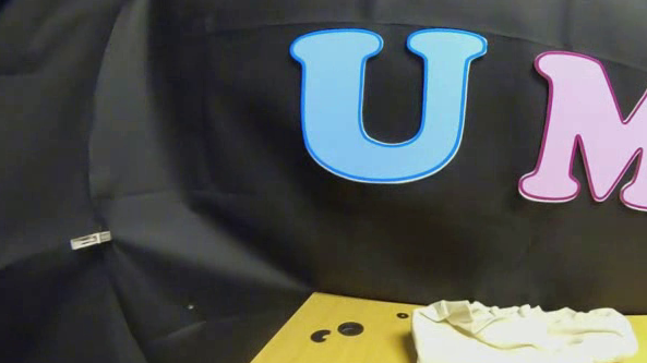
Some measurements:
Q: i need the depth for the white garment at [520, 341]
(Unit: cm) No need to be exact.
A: Depth: 49 centimetres.
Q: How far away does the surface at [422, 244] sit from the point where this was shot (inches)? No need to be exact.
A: 26 inches from the camera.
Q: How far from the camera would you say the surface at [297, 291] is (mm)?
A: 805 millimetres, roughly.
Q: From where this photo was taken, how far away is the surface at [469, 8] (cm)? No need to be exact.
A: Around 51 centimetres.
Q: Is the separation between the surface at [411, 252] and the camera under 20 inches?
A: no
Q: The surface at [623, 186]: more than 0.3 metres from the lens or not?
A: yes
